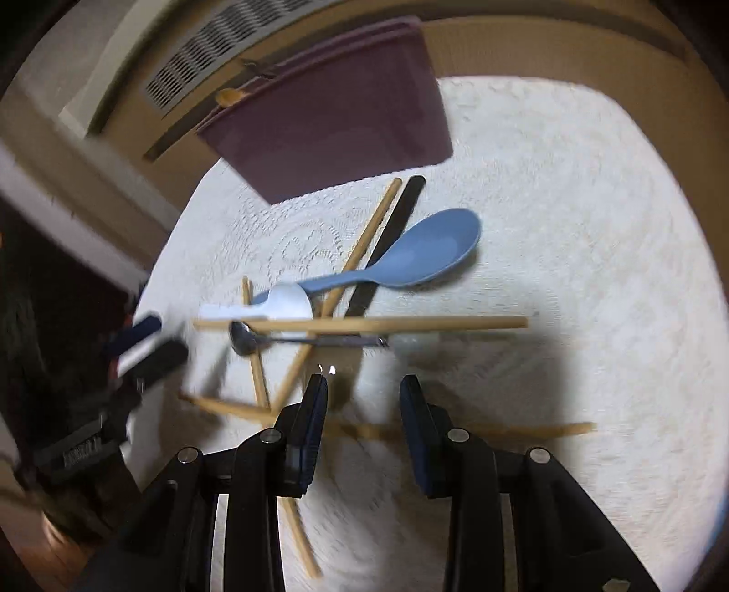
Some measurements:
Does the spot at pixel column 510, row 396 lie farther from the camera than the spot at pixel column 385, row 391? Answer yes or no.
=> No.
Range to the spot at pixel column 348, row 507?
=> 11.5 cm.
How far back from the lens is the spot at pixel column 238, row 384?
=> 17.3 cm.
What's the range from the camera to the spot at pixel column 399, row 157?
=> 18.4 cm.
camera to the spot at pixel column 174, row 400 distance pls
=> 19.4 cm.
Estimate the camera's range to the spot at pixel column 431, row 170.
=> 18.4 cm.
